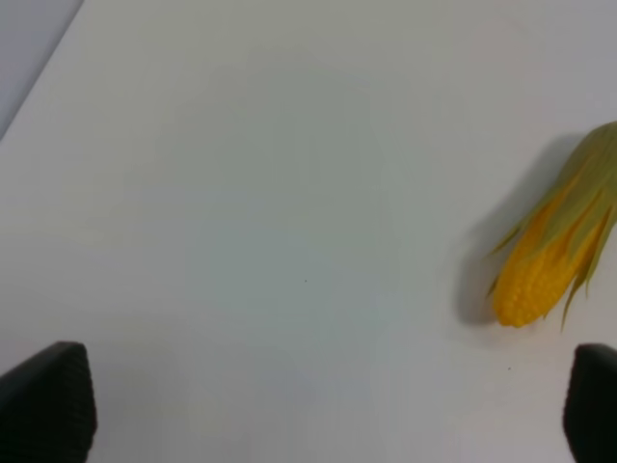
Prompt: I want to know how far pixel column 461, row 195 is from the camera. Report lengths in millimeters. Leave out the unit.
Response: 436

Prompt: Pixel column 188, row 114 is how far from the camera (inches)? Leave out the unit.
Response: 18.1

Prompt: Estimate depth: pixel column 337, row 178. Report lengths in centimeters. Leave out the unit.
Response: 43.9

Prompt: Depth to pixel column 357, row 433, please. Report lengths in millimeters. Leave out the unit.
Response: 346

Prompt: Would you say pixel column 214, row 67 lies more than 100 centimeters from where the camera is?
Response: no

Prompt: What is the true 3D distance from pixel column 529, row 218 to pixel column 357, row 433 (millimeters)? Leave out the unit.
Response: 177

